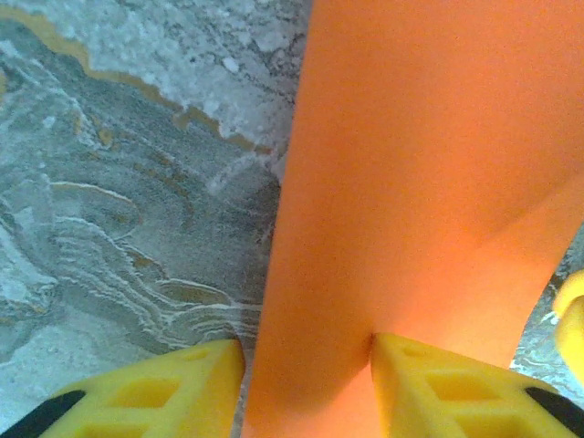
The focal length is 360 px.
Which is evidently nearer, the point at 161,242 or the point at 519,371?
the point at 161,242

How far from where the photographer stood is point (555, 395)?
0.198 ft

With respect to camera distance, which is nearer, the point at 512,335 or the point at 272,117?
the point at 272,117

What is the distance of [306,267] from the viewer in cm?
7.6

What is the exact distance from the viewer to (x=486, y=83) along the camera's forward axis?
0.242 ft

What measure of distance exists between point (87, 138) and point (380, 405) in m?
0.082

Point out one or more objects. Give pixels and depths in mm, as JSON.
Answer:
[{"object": "paper", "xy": [420, 182], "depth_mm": 77}]

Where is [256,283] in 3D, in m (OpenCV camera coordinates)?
(-0.009, 0.015, 0.085)

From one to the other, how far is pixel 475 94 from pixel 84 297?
9.3 centimetres

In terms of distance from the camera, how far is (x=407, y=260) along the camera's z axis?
3.31 inches

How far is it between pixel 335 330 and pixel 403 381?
22 mm

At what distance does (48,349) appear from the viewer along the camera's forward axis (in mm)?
78

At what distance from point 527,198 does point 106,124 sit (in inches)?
3.92

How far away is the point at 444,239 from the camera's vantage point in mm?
86

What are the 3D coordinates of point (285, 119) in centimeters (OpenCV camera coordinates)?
(-0.2, -2.0, 7.2)

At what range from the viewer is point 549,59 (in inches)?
3.07

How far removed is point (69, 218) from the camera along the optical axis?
69 millimetres
